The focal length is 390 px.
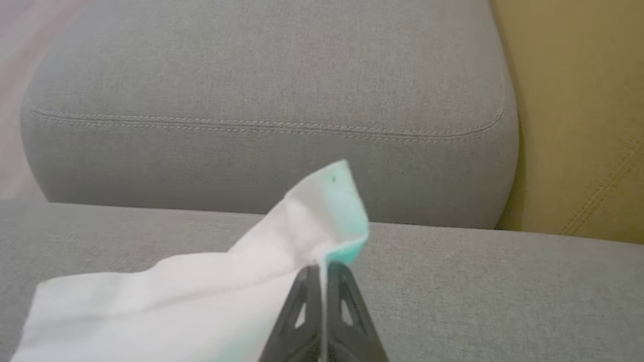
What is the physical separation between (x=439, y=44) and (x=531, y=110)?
122mm

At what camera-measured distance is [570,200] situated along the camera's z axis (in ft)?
1.206

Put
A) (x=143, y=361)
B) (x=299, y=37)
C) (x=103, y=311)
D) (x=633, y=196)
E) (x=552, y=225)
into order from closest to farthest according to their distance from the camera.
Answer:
(x=143, y=361), (x=103, y=311), (x=633, y=196), (x=552, y=225), (x=299, y=37)

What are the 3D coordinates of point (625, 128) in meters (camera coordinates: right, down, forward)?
(0.243, -0.042, 0.317)

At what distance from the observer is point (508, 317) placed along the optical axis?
0.206 meters

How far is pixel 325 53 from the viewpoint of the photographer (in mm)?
437

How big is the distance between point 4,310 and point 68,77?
0.313 meters

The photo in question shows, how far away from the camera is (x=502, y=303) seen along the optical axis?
8.38 inches

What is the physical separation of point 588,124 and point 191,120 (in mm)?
372

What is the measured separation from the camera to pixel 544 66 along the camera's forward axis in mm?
422

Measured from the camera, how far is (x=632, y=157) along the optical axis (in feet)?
1.039

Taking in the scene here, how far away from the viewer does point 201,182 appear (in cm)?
42.1

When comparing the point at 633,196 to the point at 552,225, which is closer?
the point at 633,196

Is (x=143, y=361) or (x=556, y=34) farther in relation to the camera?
(x=556, y=34)

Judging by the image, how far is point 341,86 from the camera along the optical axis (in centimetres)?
40.9

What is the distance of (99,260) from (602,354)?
0.984 feet

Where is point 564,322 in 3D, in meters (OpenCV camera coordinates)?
(0.134, 0.078, 0.203)

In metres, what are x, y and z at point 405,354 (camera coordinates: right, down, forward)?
(0.043, 0.089, 0.189)

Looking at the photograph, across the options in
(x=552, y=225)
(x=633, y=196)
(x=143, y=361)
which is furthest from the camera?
(x=552, y=225)

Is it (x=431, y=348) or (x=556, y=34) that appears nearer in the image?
(x=431, y=348)

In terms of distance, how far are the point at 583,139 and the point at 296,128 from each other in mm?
263

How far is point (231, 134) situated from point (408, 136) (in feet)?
0.576

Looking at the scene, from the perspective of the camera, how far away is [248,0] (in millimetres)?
515
